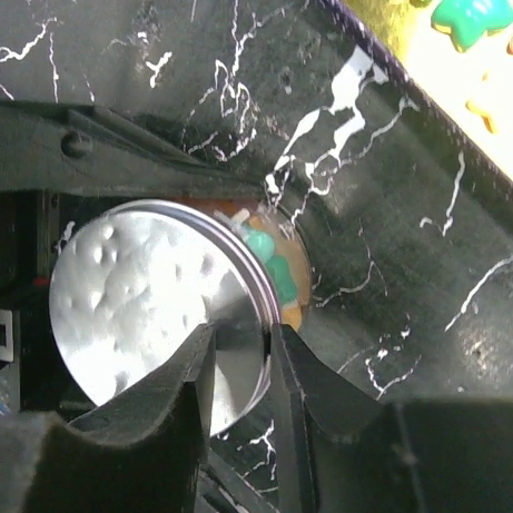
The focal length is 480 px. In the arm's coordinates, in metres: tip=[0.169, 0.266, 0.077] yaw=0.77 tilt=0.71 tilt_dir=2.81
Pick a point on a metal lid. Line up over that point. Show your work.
Metal lid: at (158, 273)
Spot straight below the gripper: (242, 333)
Gap right in the image ≈ -0.027 m
Gap up in the image ≈ 0.018 m
Image right, in the arm's axes = (cos(yaw), sin(yaw)) = (cos(0.77), sin(0.77)) = (0.718, 0.696)
Image up, in the arm's axes = (-sin(yaw), cos(yaw)) = (-0.696, 0.718)
Move = gap right × image right + gap up × image up = -0.027 × (0.718, 0.696) + 0.018 × (-0.696, 0.718) = (-0.032, -0.006) m
Target = tip + move = (0.169, 0.266) + (-0.032, -0.006) = (0.137, 0.260) m
Length of the move = √((-0.032)² + (-0.006)²) = 0.033 m
Already lined up (within 0.02 m)? 0.033 ≥ 0.02, so no
